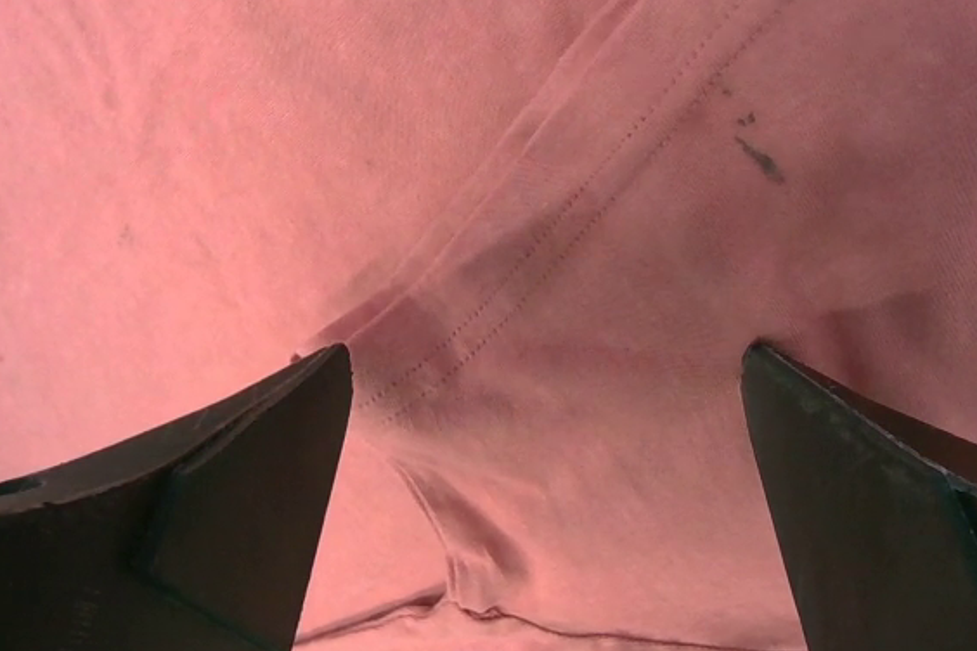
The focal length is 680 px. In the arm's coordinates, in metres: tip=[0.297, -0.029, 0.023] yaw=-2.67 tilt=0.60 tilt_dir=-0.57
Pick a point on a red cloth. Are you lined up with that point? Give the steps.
Red cloth: at (790, 80)
Spot straight below the gripper: (564, 340)
Gap right in the image ≈ 0.044 m
Gap up in the image ≈ 0.060 m
Image right, in the arm's axes = (cos(yaw), sin(yaw)) = (cos(-2.67), sin(-2.67)) = (-0.891, -0.454)
Image up, in the arm's axes = (-sin(yaw), cos(yaw)) = (0.454, -0.891)
Move = gap right × image right + gap up × image up = 0.044 × (-0.891, -0.454) + 0.060 × (0.454, -0.891) = (-0.012, -0.073) m
New position = tip + move = (0.297, -0.029) + (-0.012, -0.073) = (0.285, -0.102) m
Length of the move = √((-0.012)² + (-0.073)²) = 0.074 m
Lined up (within 0.02 m)? 0.074 ≥ 0.02, so no
